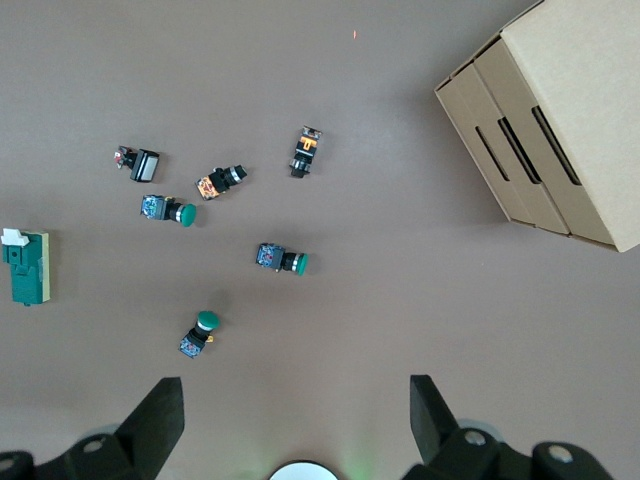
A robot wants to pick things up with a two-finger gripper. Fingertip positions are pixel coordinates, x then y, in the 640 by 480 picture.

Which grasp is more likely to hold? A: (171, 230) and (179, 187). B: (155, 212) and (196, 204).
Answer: A

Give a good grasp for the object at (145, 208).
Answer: [[169, 224], [175, 192]]

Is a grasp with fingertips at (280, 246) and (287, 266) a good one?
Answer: No

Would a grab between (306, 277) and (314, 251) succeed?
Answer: No

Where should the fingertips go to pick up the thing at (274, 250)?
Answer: [[279, 272], [287, 240]]

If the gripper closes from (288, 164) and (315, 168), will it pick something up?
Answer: Yes

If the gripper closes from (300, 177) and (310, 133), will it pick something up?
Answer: No

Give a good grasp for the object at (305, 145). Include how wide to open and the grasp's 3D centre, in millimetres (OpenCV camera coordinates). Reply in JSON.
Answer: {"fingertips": [[291, 148], [320, 160]], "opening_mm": 49, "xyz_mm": [-26, -137, 608]}

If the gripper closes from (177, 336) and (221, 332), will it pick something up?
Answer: Yes

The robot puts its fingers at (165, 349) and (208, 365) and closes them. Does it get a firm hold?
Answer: No

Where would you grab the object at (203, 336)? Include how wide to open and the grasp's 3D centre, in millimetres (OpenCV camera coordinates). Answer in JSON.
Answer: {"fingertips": [[188, 322], [219, 341]], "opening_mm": 62, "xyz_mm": [-205, 157, 667]}

